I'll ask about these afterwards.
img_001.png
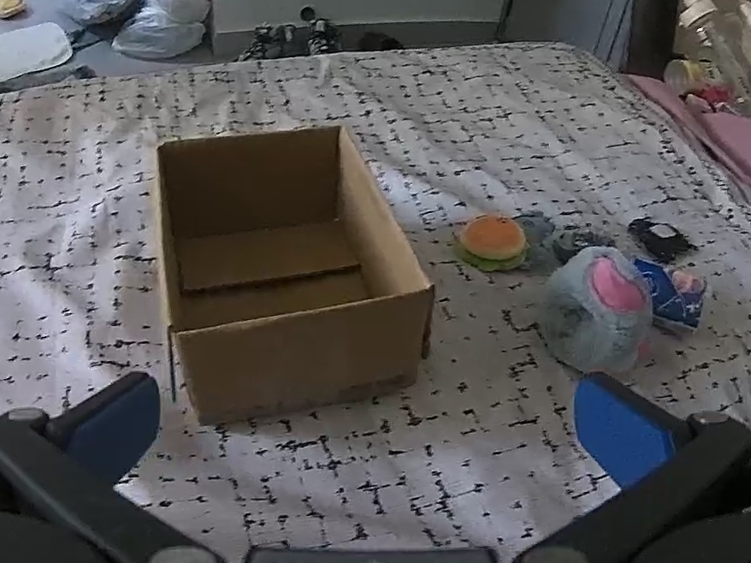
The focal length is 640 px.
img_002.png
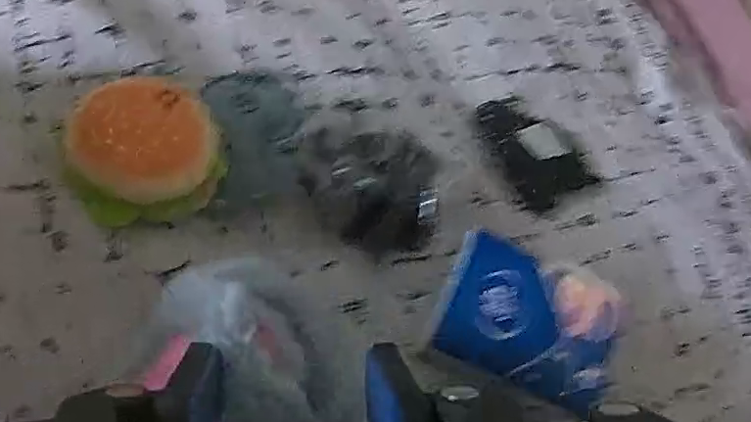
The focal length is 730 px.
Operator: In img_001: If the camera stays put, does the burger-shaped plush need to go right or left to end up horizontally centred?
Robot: left
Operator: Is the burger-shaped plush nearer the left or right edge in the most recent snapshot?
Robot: left
